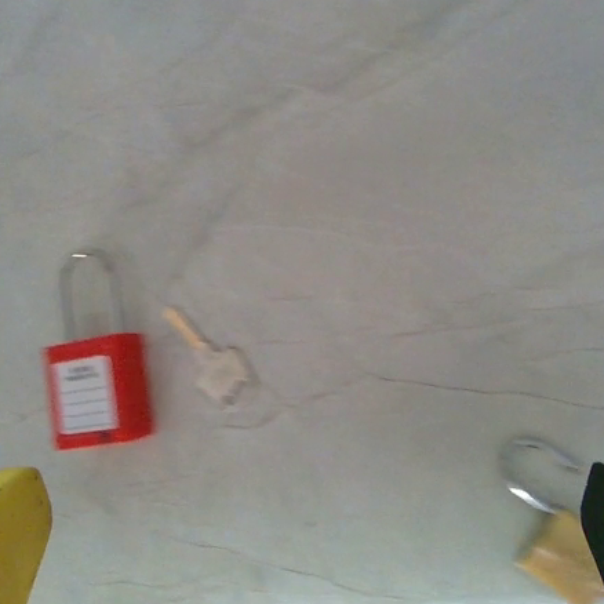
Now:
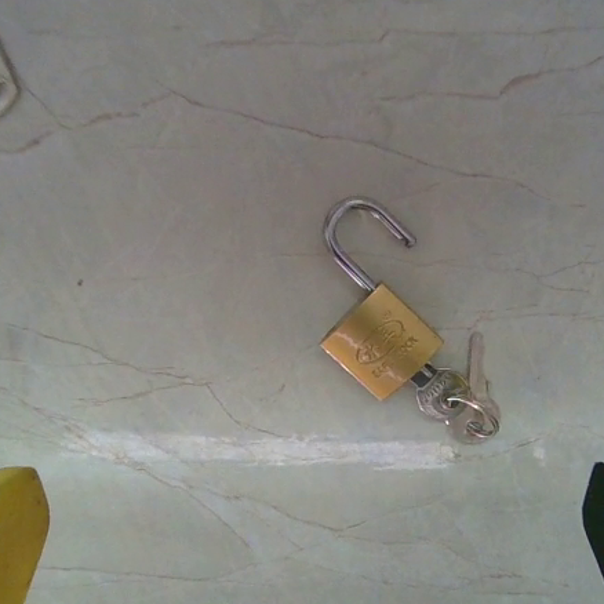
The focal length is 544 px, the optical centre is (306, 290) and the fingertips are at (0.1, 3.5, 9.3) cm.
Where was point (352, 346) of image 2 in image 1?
[548, 565]
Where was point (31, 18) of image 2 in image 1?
[262, 334]
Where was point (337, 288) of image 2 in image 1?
[521, 512]
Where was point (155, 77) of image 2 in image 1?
[353, 364]
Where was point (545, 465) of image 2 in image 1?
out of view
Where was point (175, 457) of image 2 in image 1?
out of view
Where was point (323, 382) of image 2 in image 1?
[524, 595]
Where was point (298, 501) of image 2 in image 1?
out of view
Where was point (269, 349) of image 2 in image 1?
[471, 568]
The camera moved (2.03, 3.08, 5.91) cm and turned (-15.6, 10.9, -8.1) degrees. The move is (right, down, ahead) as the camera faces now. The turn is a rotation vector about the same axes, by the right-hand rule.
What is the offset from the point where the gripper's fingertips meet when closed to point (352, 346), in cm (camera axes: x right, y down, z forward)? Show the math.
In image 1: (548, 565)
Lens distortion: small
Corrected for the turn = (548, 565) rotated by (15.6, -10.9, 8.1) degrees = (391, 408)
Shift in y = 408 - 346 = 62 px
Pixels from centre = 408 - 290 = 118 px
Depth = (focal length × move down - pixels from centre × move ahead) / shift = (544 × 3.08 - 118 × 5.91) / 62 = (1675.52 - 697.38) / 62 = 978.14 / 62 = 15.8 cm
Right of the camera = (x - centre x) × depth / focal length = (352 - 306) × 15.8 / 544 = 1.3 cm
Down from the camera = (y - centre y) × depth / focal length = (346 - 290) × 15.8 / 544 = 1.6 cm
From the fingertips = (right, down, depth) - fingertips = (1.3, 1.6, 15.8) - (0.1, 3.5, 9.3) = (1.2, -1.9, 6.5) cm
Between the fingers? no
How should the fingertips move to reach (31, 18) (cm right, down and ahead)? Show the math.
In image 1: (262, 334)
Lens distortion: small
Corrected for the turn = (262, 334) rotated by (15.6, -10.9, 8.1) degrees = (158, 169)
Shift in y = 169 - 18 = 151 px
Pixels from centre = 169 - 290 = -121 px
Depth = (focal length × move down - pixels from centre × move ahead) / shift = (544 × 3.08 - (-121) × 5.91) / 151 = (1675.52 - (-715.11)) / 151 = 2390.63 / 151 = 15.8 cm
Right of the camera ≈ -8.1 cm
Down from the camera ≈ -7.9 cm
From the fingertips = (right, down, depth) - fingertips = (-8.1, -7.9, 15.8) - (0.1, 3.5, 9.3) = (-8.2, -11.4, 6.5) cm
Between the fingers? no
